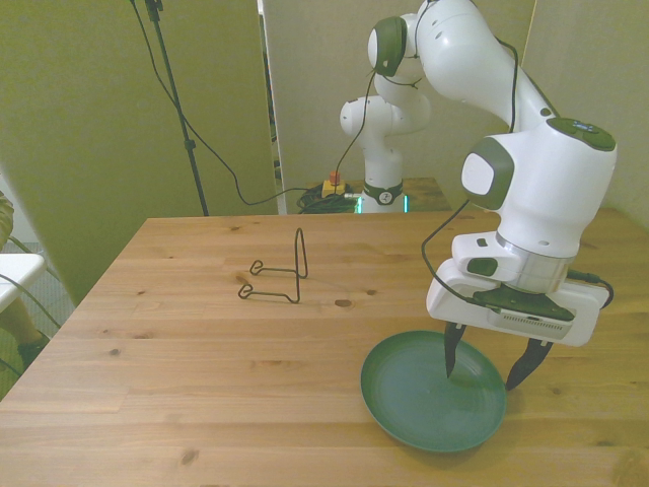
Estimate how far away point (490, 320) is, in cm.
49.1
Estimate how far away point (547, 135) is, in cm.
40.1
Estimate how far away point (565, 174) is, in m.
0.39
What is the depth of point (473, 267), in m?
0.45
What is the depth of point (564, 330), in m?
0.48
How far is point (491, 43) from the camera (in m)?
0.57
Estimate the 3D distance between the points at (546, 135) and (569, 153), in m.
0.03
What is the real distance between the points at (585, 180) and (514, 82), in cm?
25.8
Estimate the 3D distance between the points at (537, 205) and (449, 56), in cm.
29.3
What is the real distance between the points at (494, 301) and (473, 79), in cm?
33.0
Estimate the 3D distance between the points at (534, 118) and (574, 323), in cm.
28.6
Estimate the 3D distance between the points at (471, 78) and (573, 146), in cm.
25.4
